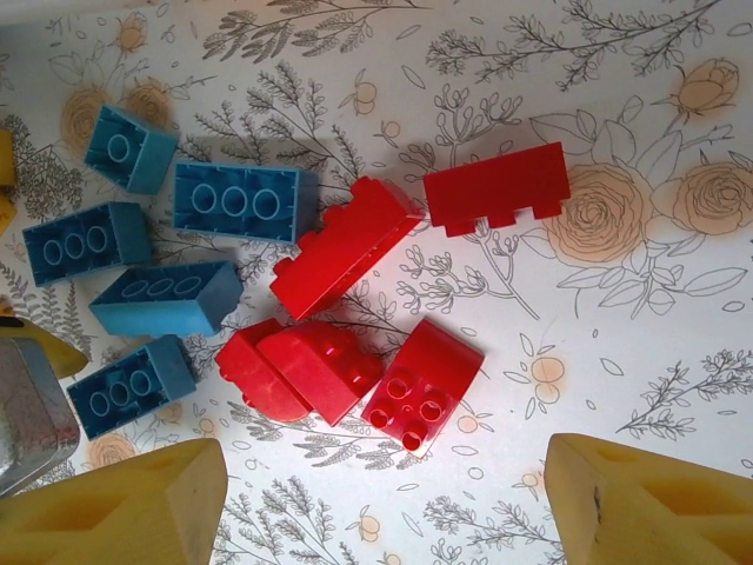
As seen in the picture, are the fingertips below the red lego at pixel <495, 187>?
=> yes
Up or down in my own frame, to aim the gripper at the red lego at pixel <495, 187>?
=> up
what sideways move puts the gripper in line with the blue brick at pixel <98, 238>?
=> 14.3cm to the left
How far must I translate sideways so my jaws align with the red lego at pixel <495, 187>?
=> 3.9cm to the right
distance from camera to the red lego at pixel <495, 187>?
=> 15.8cm
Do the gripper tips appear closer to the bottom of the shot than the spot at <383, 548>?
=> no
